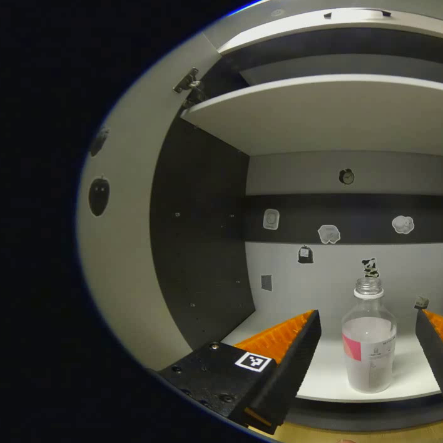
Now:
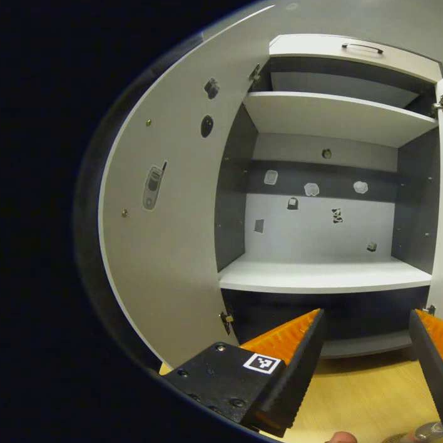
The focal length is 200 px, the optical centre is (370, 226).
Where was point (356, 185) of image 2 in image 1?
[396, 222]
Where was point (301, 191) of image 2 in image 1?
[315, 237]
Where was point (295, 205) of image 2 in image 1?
[308, 257]
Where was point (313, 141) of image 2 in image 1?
[325, 159]
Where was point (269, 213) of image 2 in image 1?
[276, 268]
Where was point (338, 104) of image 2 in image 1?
[332, 92]
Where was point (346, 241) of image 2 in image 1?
[385, 301]
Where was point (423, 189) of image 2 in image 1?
out of view
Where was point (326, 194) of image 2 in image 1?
[351, 240]
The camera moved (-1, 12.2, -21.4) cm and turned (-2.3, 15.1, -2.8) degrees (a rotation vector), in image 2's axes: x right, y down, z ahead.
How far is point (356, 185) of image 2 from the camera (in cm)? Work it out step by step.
In image 1: (396, 222)
Lens distortion: too large to triangulate
Estimated depth ≈ 63.8 cm
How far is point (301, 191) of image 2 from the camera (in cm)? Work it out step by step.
In image 1: (315, 237)
Lens distortion: too large to triangulate
Estimated depth ≈ 58.4 cm
